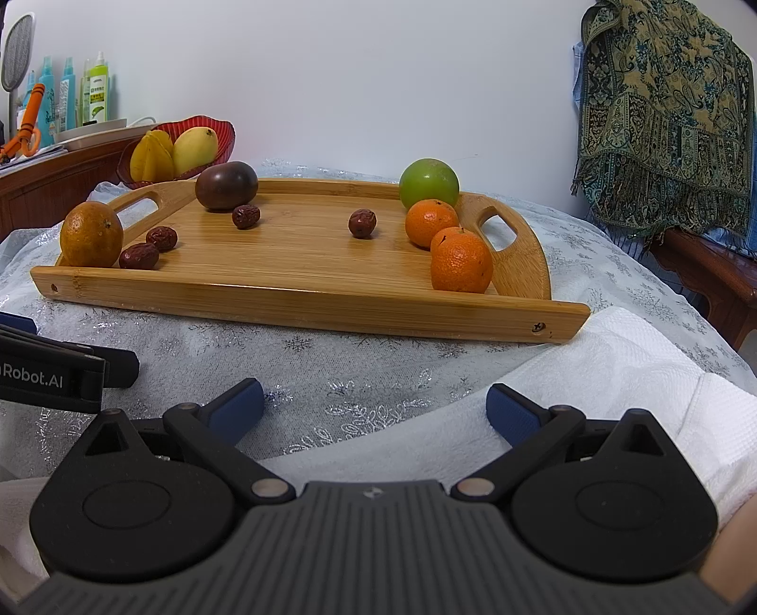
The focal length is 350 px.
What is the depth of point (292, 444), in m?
0.129
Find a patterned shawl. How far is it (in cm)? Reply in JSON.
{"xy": [658, 186], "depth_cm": 52.7}
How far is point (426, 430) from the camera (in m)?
0.138
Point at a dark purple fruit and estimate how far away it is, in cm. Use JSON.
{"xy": [224, 186], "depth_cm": 30.3}
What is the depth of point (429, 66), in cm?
59.5
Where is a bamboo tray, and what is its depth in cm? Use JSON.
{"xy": [287, 255], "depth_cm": 24.3}
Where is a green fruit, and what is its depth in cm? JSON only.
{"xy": [426, 178], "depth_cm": 30.2}
